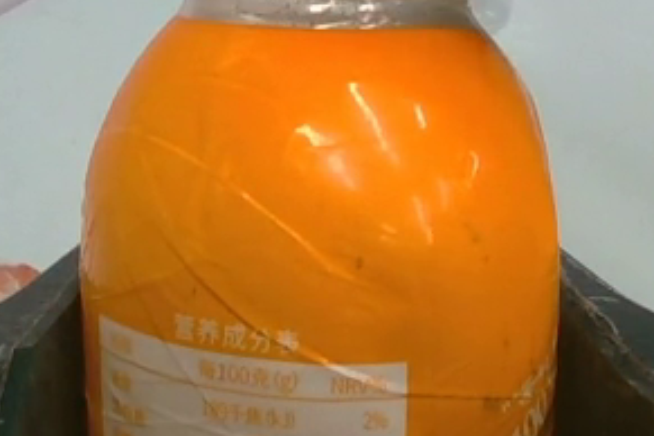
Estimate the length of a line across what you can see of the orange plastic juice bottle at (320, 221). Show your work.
Real size ≈ 5.5 cm
Endpoints: (84, 221), (556, 221)
Size in pixels = 556 - 84 = 472 px
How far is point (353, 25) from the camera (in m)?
0.098
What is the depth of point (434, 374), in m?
0.090
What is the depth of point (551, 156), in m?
0.579
